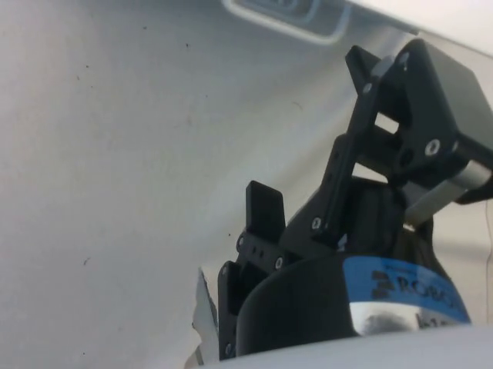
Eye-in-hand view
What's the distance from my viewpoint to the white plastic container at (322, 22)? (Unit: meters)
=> 0.513 m
